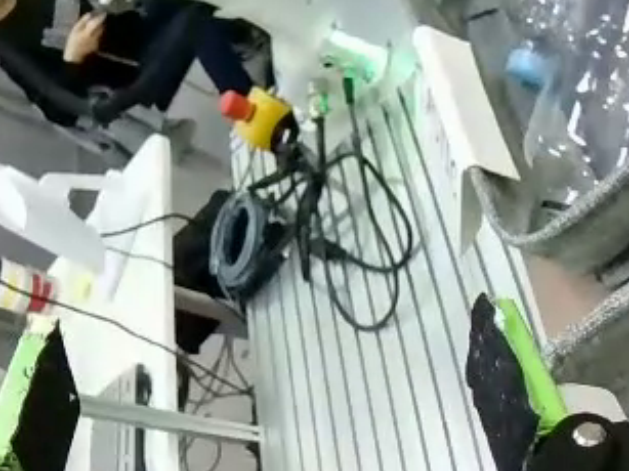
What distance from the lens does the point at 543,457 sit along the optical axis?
99mm

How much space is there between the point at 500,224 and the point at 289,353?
21.86 inches

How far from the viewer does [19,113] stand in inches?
135.31

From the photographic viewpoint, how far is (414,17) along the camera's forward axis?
1.687ft

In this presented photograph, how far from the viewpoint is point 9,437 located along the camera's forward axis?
11.4 cm

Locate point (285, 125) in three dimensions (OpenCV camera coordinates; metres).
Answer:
(-0.039, -0.150, 1.023)

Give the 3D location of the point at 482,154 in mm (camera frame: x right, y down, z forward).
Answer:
(96, -45, 420)

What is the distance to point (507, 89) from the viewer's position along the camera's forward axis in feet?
1.69

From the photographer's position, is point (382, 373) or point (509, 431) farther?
point (382, 373)

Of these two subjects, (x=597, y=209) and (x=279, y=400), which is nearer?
(x=597, y=209)

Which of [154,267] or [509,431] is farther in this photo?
[154,267]

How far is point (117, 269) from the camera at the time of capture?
1.06 meters

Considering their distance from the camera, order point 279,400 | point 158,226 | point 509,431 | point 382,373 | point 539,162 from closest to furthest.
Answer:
point 509,431
point 539,162
point 382,373
point 279,400
point 158,226

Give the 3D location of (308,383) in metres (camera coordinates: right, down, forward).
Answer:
(-0.005, 0.173, 0.863)

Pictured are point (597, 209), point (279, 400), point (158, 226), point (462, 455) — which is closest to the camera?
point (597, 209)

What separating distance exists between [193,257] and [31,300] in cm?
30.1

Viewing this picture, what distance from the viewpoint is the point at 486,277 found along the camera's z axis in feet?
2.28

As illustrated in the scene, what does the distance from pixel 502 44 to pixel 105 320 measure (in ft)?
2.43

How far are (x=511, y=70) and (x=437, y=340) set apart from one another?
11.94 inches

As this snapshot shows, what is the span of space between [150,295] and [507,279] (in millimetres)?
498

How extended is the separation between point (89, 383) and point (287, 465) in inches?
14.16

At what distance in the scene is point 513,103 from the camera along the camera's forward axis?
1.656 ft

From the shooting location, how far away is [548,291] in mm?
460
